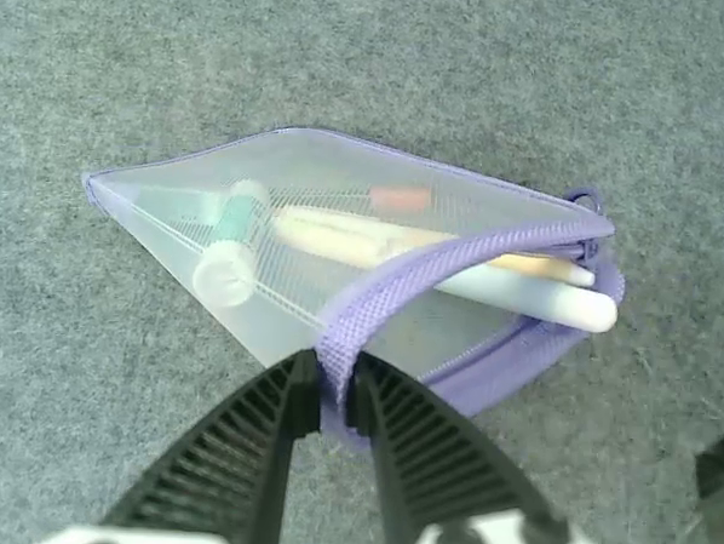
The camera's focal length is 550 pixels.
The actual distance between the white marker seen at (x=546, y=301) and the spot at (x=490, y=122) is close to 0.221 m.
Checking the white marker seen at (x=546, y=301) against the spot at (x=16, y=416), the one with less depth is the white marker seen at (x=546, y=301).
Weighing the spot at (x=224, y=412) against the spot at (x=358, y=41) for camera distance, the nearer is the spot at (x=224, y=412).
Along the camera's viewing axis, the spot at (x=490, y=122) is 0.345 m out.
